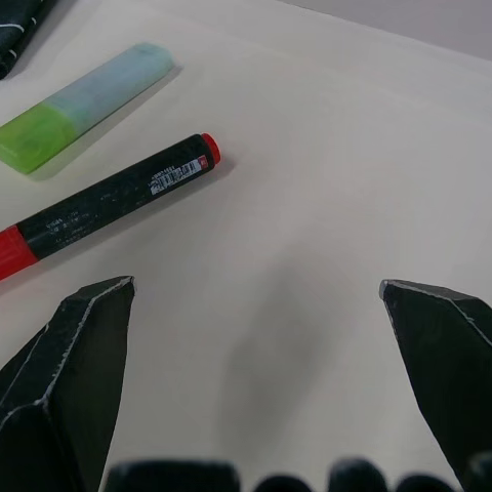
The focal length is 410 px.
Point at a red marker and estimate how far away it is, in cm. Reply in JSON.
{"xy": [79, 214], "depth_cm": 18.0}
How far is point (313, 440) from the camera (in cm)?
13.4
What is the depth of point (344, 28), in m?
0.28
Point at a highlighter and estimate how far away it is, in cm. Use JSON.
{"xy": [79, 107], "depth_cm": 22.3}
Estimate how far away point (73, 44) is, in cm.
26.9
